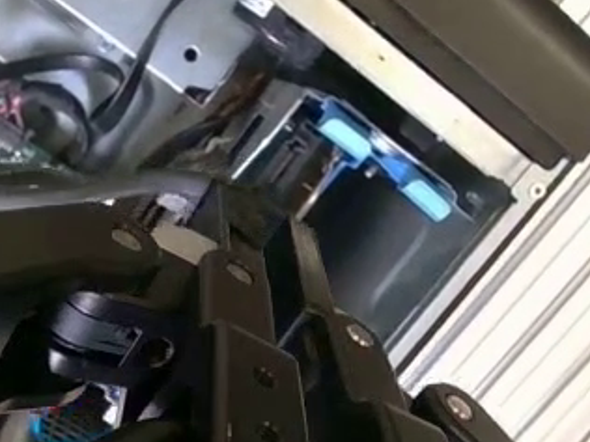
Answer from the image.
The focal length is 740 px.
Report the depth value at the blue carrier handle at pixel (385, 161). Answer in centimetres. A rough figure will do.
It's about 24 centimetres away.
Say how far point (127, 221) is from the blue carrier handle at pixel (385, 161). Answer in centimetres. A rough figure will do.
14 centimetres
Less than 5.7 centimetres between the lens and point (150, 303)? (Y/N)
N.
